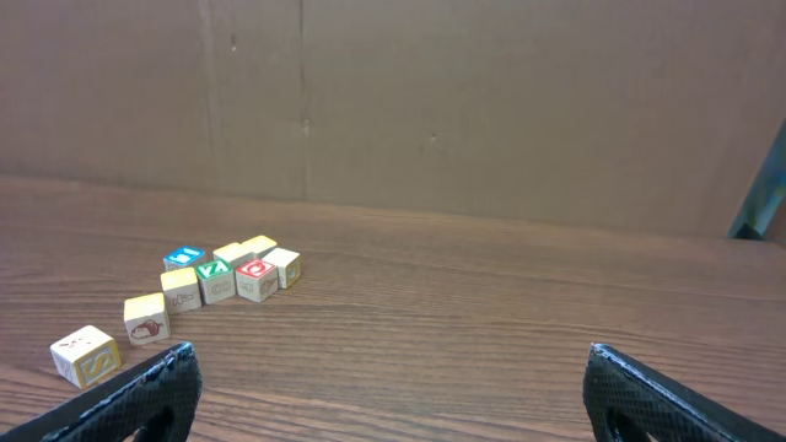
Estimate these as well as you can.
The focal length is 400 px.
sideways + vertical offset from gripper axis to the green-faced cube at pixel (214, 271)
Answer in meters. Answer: The alignment correction needed for the green-faced cube at pixel (214, 271) in the gripper's own frame is 0.177 meters to the left and 0.141 meters down.
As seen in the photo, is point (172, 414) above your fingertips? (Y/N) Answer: N.
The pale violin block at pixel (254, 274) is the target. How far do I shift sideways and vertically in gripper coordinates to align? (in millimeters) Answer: Move 136 millimeters to the left and 143 millimeters down.
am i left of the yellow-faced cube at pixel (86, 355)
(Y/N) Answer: N
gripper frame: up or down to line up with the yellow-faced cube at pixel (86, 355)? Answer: Move down.
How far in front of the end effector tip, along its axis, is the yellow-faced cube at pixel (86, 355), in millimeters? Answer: Estimated 151 millimeters.
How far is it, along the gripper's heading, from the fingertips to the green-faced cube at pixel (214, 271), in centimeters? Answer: Looks like 26.6 centimeters.
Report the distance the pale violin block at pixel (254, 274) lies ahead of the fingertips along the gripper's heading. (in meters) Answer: About 0.266 meters, forward only.
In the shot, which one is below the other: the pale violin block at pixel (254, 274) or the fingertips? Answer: The fingertips appear below the pale violin block at pixel (254, 274) in the shot.
